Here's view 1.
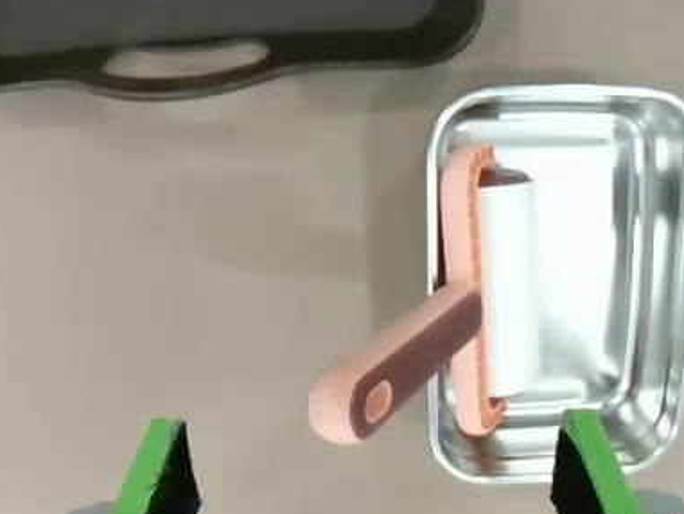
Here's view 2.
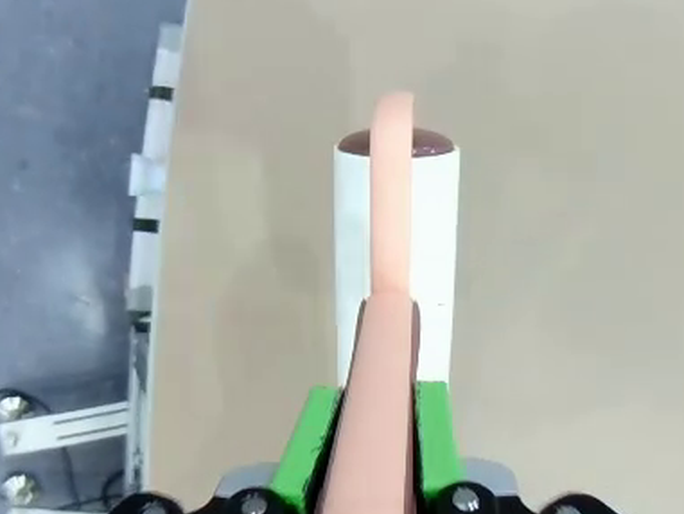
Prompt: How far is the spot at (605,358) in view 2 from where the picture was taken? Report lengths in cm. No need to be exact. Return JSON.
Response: {"result_cm": 43}

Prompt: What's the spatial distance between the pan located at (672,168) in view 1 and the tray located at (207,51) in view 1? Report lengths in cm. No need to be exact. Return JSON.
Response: {"result_cm": 24}

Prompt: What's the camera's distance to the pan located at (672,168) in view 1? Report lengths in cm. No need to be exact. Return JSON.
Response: {"result_cm": 28}

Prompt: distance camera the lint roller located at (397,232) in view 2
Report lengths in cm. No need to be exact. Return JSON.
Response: {"result_cm": 18}

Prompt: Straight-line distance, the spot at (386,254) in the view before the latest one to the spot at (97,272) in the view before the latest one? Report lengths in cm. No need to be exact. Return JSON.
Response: {"result_cm": 16}

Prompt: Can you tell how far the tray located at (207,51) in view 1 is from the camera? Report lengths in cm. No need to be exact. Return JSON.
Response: {"result_cm": 32}

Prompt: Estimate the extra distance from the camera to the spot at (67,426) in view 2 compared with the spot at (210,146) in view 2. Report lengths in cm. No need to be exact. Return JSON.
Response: {"result_cm": 78}

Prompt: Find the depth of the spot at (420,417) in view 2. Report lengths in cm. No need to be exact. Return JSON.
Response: {"result_cm": 14}

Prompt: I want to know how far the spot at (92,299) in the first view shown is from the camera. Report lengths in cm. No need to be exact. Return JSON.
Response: {"result_cm": 35}

